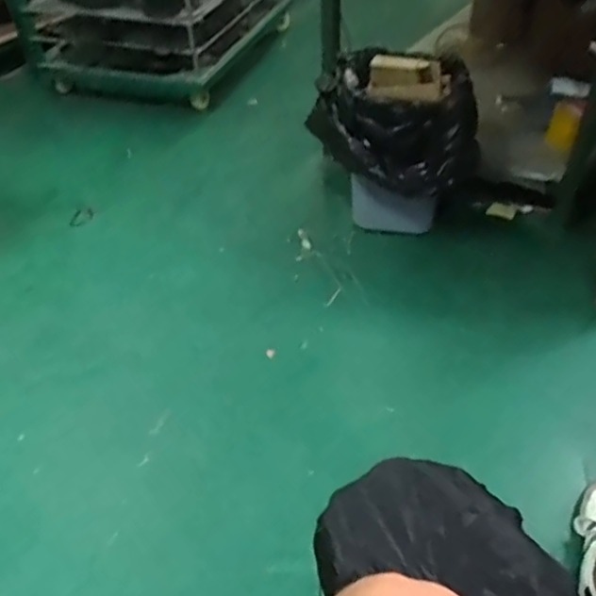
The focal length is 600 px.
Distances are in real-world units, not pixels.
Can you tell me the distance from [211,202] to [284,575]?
996 mm

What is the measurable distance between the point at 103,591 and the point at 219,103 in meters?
1.818

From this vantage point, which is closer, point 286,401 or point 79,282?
point 286,401

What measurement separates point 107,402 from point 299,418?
0.426m

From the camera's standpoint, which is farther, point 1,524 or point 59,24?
point 59,24

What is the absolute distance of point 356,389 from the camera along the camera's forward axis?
3.746 ft

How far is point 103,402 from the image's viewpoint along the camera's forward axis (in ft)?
4.119

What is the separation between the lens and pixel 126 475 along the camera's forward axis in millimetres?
1107

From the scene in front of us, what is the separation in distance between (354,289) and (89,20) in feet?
4.626

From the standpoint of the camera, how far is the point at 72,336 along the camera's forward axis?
1360 millimetres

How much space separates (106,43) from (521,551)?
2070 mm

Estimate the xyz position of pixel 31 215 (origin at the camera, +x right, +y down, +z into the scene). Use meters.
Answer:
(-0.770, -0.239, 1.732)

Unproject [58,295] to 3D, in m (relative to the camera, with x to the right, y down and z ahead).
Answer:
(-0.572, -0.006, 1.432)

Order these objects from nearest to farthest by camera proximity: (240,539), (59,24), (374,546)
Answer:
(374,546)
(240,539)
(59,24)

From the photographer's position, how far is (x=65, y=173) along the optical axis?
2.343 metres

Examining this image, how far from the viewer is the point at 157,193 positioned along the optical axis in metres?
1.741

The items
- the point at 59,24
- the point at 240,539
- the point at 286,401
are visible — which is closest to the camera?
the point at 240,539

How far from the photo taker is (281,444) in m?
1.099

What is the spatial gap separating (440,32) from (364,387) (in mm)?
1670

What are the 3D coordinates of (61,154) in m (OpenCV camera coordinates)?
(-0.917, -0.558, 2.325)

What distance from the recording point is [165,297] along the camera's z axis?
1.450 metres

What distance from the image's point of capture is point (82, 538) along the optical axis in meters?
1.003

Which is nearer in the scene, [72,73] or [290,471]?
[290,471]
